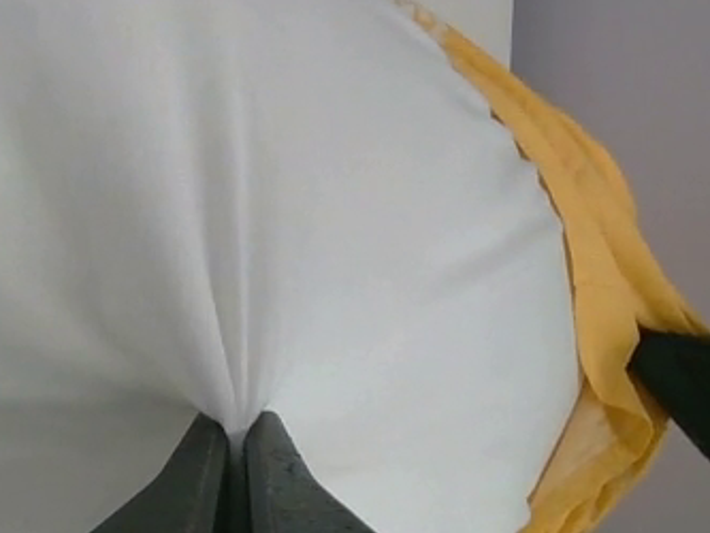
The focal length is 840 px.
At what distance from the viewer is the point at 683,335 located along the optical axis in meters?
0.470

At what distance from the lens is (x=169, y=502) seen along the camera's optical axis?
9.3 cm

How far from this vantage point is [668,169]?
92.7 centimetres

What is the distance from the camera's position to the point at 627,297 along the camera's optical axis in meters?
0.461

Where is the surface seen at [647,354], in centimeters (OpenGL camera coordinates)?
(15.5, -4.9, -47.0)

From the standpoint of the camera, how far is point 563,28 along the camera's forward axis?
0.999 m

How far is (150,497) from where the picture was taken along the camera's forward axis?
0.309 ft

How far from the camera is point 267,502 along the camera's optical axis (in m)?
0.094

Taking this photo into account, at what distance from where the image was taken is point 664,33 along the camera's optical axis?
93.9 centimetres
